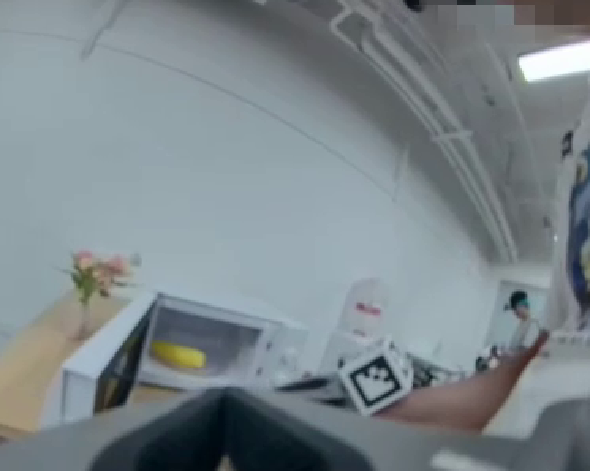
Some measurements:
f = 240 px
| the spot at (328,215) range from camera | 6.2 ft |
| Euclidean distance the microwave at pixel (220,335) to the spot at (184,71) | 5.0 ft |
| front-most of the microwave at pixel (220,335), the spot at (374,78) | the microwave at pixel (220,335) |
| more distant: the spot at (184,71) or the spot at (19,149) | the spot at (184,71) |
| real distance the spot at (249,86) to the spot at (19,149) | 4.7 ft |
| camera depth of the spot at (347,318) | 6.4 ft |
